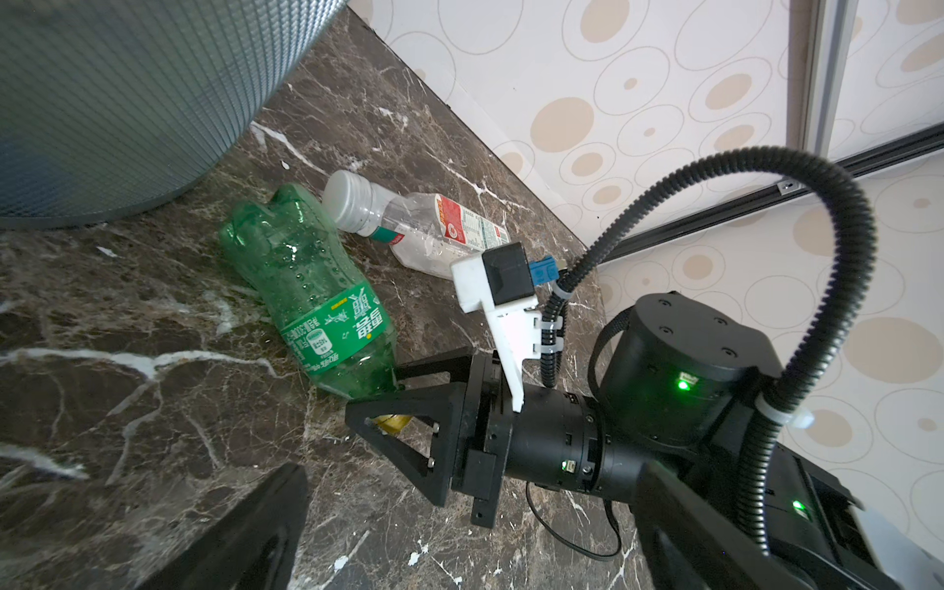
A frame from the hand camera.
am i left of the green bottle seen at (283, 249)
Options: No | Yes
No
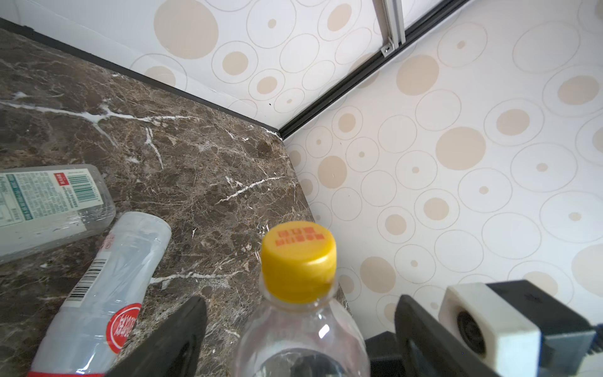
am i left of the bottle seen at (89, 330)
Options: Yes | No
No
